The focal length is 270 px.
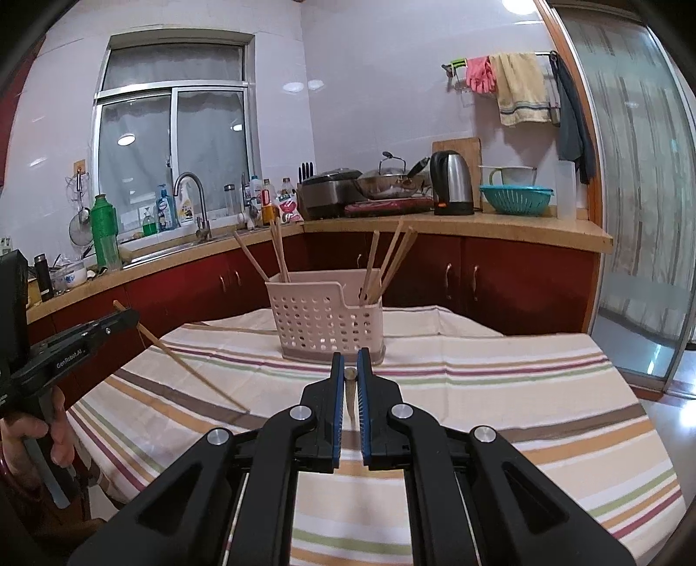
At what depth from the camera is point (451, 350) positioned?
1.406 ft

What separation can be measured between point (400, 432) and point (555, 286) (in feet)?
2.181

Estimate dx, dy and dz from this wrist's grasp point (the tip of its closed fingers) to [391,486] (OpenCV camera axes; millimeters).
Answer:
(41, 158, 87)

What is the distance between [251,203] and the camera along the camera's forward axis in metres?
1.398

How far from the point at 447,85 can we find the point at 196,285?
57.25 inches

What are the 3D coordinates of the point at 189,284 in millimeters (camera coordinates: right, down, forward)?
(-574, -34, 837)

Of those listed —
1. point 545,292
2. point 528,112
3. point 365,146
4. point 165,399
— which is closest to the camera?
point 165,399

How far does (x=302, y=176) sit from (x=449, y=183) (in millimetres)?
933

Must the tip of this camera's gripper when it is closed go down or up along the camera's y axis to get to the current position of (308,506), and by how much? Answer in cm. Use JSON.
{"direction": "down", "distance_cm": 17.3}

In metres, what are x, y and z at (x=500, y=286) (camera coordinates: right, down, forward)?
(0.404, -0.020, 0.630)

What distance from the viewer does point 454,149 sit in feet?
3.491

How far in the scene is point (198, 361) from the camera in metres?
0.478

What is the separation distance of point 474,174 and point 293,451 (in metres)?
1.257

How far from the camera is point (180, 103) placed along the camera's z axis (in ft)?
3.804

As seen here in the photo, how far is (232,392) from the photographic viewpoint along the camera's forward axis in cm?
38.2

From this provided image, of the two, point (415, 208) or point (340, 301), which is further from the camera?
point (415, 208)

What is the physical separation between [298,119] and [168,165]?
97.0 centimetres

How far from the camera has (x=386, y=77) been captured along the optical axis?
3.827 ft

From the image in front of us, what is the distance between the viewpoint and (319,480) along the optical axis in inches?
9.14

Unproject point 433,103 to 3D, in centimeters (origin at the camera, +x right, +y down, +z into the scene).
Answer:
(43.2, -96.9, 106.0)

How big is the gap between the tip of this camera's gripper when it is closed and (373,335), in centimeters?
28.8

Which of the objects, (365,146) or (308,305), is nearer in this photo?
(308,305)

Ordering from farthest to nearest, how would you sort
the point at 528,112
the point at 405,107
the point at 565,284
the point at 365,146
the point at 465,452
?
the point at 365,146
the point at 405,107
the point at 528,112
the point at 565,284
the point at 465,452

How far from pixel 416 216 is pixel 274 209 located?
0.879m

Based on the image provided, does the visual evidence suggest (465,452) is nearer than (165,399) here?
Yes

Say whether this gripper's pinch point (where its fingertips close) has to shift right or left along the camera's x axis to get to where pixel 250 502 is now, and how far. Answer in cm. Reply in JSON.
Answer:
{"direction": "left", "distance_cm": 2.4}

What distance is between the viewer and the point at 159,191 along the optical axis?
1.133 meters
